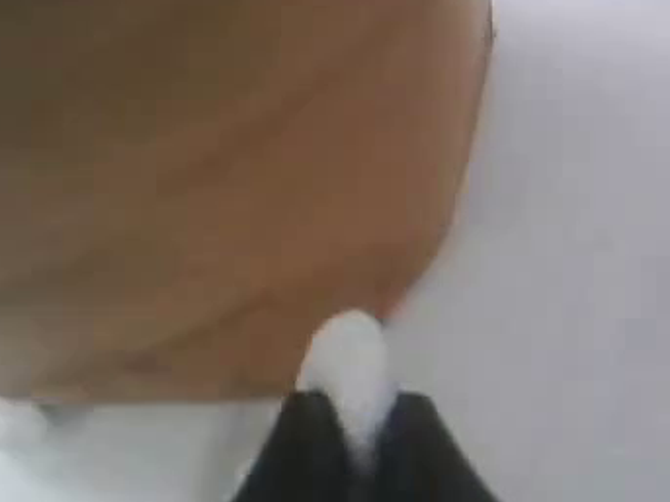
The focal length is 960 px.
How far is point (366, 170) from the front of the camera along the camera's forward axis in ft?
0.713

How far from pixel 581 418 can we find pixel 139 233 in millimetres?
155

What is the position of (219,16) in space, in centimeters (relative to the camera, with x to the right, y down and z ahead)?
(-1.7, -3.4, 13.8)

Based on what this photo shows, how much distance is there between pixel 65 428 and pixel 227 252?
11.2 cm

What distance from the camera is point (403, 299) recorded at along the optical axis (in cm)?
30.0

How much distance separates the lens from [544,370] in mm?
288

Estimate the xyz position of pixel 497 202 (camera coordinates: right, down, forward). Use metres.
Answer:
(0.053, -0.016, 0.312)

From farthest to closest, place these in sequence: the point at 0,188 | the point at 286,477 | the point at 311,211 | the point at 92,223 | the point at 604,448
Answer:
1. the point at 604,448
2. the point at 311,211
3. the point at 92,223
4. the point at 0,188
5. the point at 286,477

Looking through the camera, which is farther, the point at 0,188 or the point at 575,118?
the point at 575,118

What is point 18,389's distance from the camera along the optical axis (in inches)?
9.88

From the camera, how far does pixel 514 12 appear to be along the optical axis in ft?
1.123

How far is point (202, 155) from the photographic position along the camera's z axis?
0.549ft

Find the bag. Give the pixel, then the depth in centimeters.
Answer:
[110,81], 13.6 centimeters

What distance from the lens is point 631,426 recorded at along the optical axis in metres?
0.279

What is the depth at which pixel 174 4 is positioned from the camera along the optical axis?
0.426 ft

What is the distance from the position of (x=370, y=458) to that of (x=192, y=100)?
0.226 ft

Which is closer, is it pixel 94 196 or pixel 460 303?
pixel 94 196

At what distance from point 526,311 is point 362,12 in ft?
0.507
